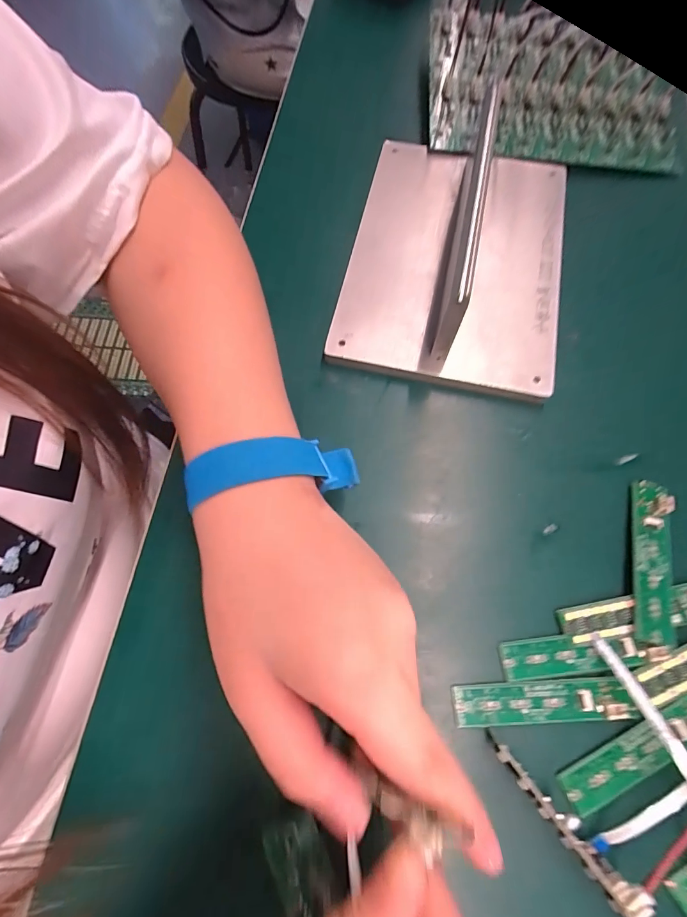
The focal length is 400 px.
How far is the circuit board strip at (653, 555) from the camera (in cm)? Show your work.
Endpoints: (652, 482), (653, 647)
True size ≈ 8.5 cm
Size in the image = sqrt((653 - 652)^2 + (647 - 482)^2) = 165 px
Distance from the camera = focal length * true size / size in the image = 400 * 8.5 / 165 = 20.6 cm
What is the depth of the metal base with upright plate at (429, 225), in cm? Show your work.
Endpoints: (490, 86), (490, 393)
True size ≈ 19.4 cm
Size in the image = 393 - 86 = 307 px
Distance from the camera = focal length * true size / size in the image = 400 * 19.4 / 307 = 25.3 cm
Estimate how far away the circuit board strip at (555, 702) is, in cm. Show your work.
Endpoints: (453, 708), (630, 699)
True size ≈ 8.3 cm
Size in the image = sqrt((630 - 453)^2 + (708 - 699)^2) = 177 px
Distance from the camera = focal length * true size / size in the image = 400 * 8.3 / 177 = 18.8 cm
